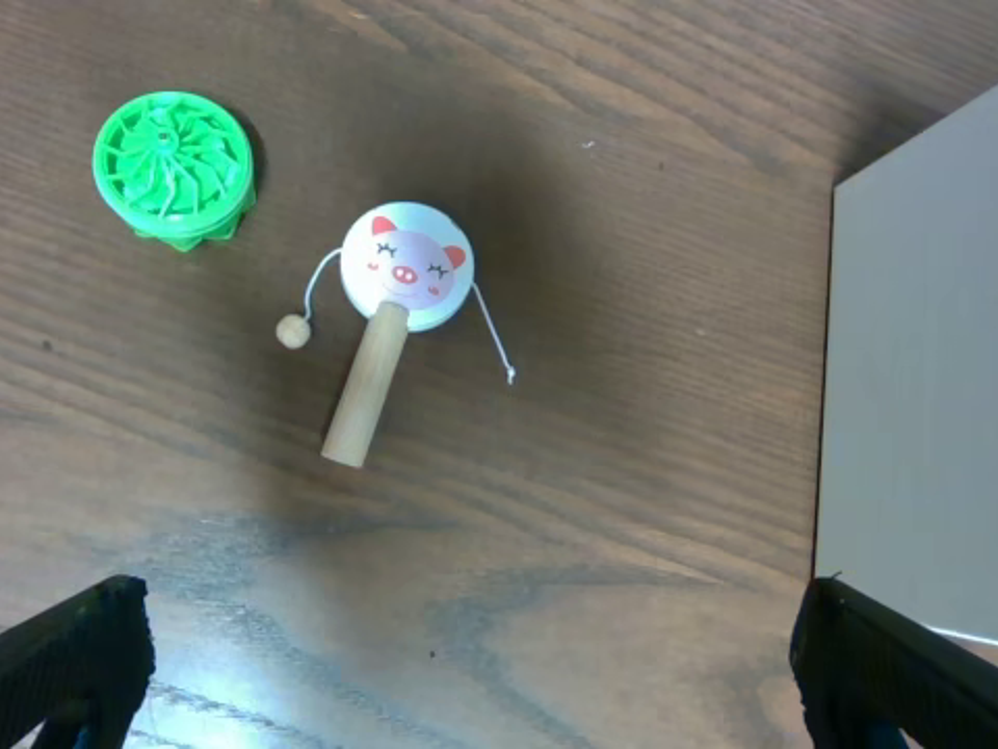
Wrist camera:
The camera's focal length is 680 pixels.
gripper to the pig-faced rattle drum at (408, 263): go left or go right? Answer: Should be left.
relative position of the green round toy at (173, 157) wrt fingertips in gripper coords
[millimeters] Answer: Move the gripper 97 mm to the left, 39 mm up and 164 mm forward.
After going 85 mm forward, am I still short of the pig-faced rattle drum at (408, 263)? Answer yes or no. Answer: yes
